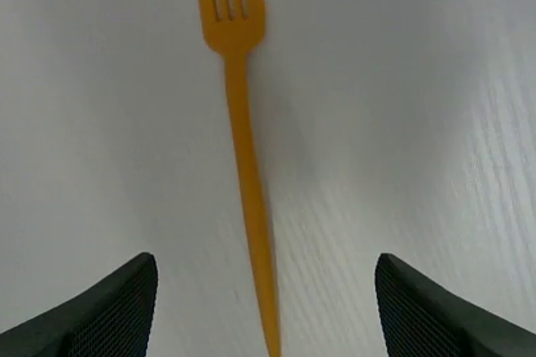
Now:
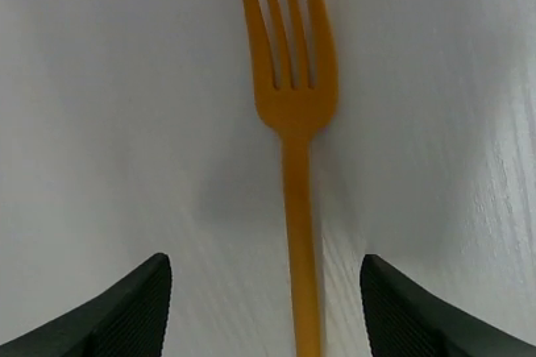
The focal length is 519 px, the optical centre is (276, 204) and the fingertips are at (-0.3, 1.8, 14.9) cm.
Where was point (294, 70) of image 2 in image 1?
[230, 4]
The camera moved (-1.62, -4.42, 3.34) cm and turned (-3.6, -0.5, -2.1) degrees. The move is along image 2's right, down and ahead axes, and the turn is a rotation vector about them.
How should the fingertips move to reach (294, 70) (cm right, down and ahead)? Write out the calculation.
Match in image 1: (230, 4)
Lens distortion: small
With the camera's turn undone = (230, 4) rotated by (3.6, 0.5, 2.1) degrees = (242, -36)
Disparity in y = -36 − 70 = -106 px
Pixels from centre = -36 − 204 = -240 px
Depth = (focal length × move down − pixels from centre × move ahead) / disparity = (519 × (-4.42) − (-240) × 3.34) / (-106) = (-2293.98 − (-801.6)) / (-106) = -1492.38 / (-106) = 14.1 cm
Right of the camera = (x − centre x) × depth / focal length = (294 − 276) × 14.1 / 519 = 0.5 cm
Down from the camera = (y − centre y) × depth / focal length = (70 − 204) × 14.1 / 519 = -3.6 cm
From the fingertips = (right, down, depth) − fingertips = (0.5, -3.6, 14.1) − (-0.3, 1.8, 14.9) = (0.8, -5.4, -0.8) cm
Would the fingertips close on that exact spot? no
